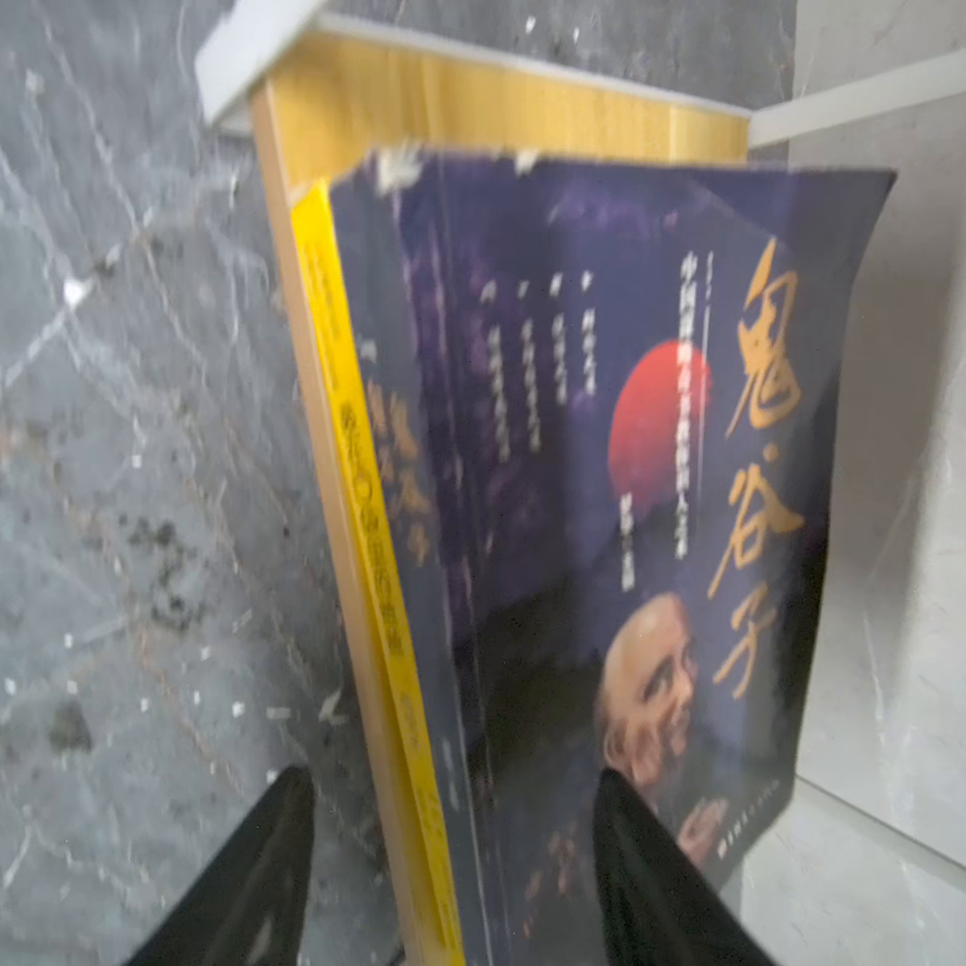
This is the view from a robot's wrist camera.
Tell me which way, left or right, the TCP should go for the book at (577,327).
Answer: right
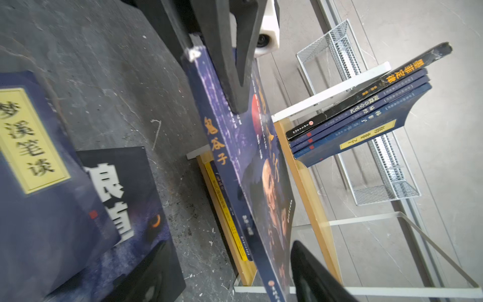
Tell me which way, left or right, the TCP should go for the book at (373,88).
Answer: right
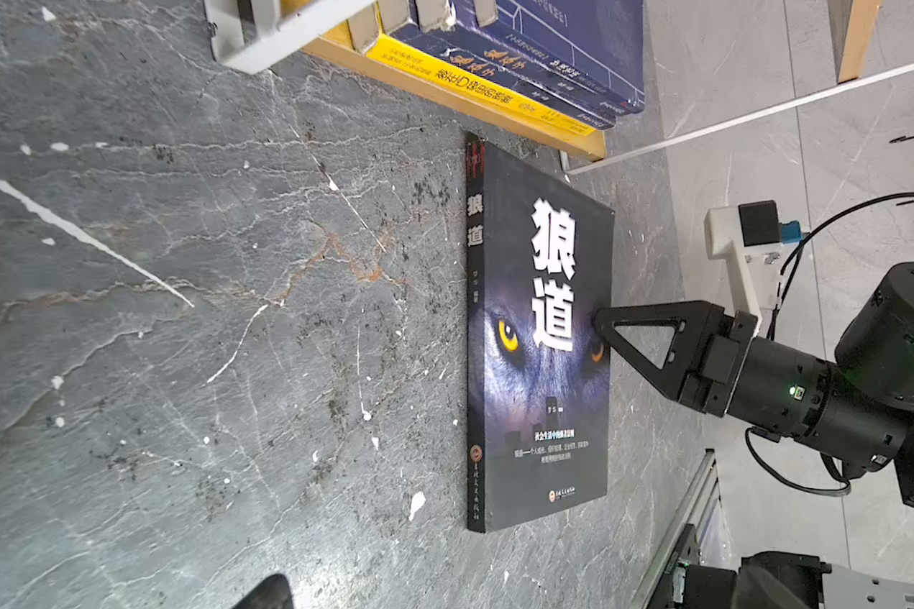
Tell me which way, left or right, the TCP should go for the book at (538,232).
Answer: right
